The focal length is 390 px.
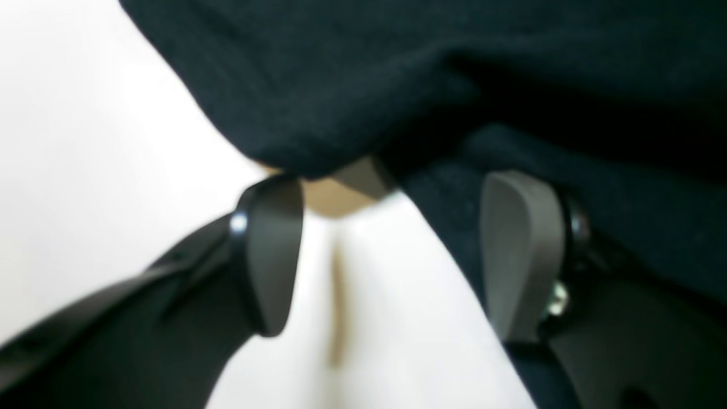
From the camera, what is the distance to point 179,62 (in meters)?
0.152

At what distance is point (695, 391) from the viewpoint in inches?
1.99

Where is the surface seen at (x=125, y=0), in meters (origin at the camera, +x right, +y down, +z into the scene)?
(-0.092, -0.079, 0.164)

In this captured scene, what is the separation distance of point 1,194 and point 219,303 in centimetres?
18.7

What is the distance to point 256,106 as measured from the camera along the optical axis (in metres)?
0.131

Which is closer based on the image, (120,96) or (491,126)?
(491,126)

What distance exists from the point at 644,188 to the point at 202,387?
0.114 metres

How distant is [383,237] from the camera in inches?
4.84

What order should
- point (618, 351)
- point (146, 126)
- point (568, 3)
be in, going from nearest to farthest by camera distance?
point (618, 351)
point (568, 3)
point (146, 126)

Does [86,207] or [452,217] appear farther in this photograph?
[86,207]

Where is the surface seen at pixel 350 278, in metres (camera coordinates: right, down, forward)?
(-0.004, 0.024, 0.127)

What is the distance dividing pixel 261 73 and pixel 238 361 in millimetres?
102

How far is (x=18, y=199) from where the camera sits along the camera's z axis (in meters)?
0.193

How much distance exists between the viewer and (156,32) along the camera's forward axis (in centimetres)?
15.8

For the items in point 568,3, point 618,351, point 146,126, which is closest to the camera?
point 618,351

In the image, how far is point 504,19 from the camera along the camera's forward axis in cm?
11.4

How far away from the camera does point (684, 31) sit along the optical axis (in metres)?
0.097

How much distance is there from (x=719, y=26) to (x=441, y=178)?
3.19 inches

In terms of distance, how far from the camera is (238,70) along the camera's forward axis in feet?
0.450

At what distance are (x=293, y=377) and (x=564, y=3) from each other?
0.145 metres

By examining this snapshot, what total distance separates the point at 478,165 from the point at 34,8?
0.206 m

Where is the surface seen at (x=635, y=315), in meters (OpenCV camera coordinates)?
(0.046, 0.019, 0.061)

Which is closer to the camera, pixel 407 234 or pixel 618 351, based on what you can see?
pixel 618 351
